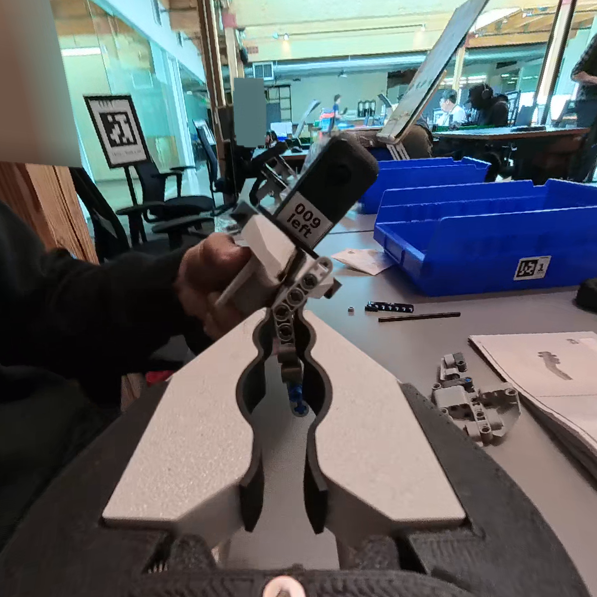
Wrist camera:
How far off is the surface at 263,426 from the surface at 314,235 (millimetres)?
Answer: 162 mm
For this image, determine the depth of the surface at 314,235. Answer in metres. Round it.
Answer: 0.32 m
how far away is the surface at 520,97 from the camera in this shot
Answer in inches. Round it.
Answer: 181 in
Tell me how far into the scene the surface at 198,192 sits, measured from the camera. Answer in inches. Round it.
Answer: 196 in
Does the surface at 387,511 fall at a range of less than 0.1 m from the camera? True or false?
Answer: True
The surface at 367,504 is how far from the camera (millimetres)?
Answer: 62 mm
